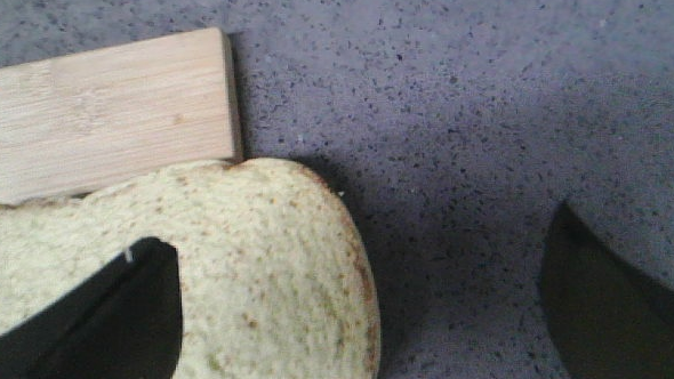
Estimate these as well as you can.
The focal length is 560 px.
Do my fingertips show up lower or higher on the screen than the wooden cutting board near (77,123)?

Lower.

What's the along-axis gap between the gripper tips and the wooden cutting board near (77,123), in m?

About 0.139 meters.

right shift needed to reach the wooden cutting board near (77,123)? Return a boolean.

False

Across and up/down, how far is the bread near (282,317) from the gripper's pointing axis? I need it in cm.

2.7 centimeters left, 6.9 centimeters down.

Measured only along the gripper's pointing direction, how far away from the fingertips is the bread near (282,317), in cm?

About 7.0 centimeters.

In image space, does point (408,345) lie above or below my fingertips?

Below.

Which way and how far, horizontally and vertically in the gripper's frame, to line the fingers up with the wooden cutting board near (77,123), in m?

0.125 meters left, 0.020 meters down.

